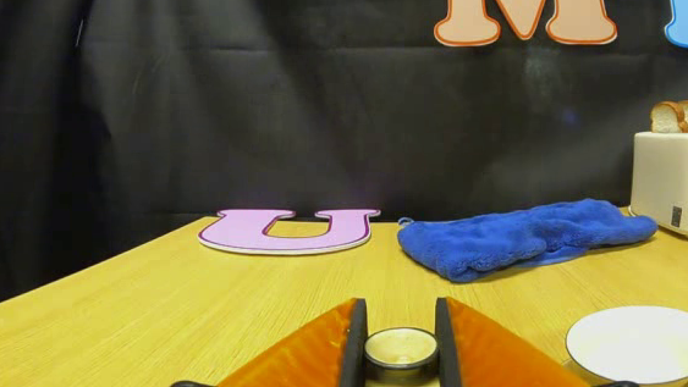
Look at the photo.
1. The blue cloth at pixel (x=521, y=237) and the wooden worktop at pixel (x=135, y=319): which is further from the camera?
The blue cloth.
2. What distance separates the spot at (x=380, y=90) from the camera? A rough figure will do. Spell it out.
Sixty-six centimetres.
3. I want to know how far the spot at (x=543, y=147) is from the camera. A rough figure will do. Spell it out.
Sixty-four centimetres.
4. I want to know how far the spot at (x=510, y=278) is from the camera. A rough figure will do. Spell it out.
Thirty-nine centimetres.
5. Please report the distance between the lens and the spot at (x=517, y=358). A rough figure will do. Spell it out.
Eleven centimetres.
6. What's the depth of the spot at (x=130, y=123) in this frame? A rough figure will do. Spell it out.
Sixty-six centimetres.
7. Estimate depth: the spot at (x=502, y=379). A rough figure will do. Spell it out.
Ten centimetres.
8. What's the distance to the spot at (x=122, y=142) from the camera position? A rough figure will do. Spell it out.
Sixty-seven centimetres.
